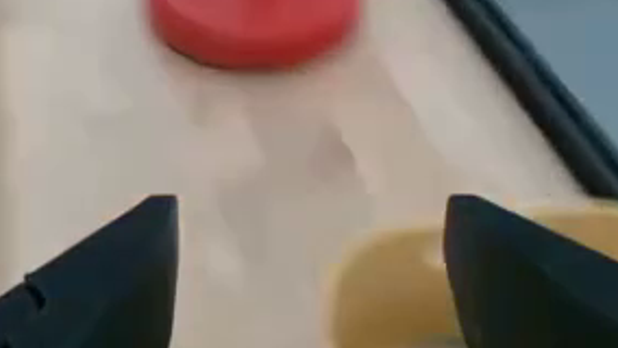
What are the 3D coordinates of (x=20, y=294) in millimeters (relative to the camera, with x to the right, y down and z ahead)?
(-30, 12, 71)

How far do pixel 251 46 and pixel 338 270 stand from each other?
199 mm

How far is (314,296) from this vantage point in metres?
0.345

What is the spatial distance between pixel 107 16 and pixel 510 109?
0.266m

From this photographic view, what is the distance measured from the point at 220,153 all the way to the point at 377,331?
142 millimetres

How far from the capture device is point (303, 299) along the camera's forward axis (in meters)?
0.344

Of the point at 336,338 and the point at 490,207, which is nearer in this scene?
the point at 490,207

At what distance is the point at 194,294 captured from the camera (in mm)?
340

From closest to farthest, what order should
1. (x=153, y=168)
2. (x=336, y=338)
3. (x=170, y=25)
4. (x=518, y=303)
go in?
(x=518, y=303), (x=336, y=338), (x=153, y=168), (x=170, y=25)

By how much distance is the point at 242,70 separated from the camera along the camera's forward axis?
43.5 cm

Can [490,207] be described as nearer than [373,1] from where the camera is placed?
Yes

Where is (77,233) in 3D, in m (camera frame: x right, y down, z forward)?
(-0.119, 0.030, 0.355)

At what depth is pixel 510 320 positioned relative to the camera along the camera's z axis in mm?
90

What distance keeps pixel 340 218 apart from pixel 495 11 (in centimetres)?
18.8

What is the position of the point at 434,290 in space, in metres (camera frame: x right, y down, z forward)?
(0.050, 0.047, 0.300)

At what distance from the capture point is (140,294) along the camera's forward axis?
0.269 feet

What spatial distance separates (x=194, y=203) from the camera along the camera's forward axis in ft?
1.224

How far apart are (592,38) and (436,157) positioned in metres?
1.543

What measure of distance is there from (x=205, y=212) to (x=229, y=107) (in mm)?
76

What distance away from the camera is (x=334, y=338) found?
0.269 meters

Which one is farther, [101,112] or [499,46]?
[499,46]

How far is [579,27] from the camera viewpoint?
1798mm

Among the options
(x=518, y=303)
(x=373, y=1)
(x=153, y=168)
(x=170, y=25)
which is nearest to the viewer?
(x=518, y=303)
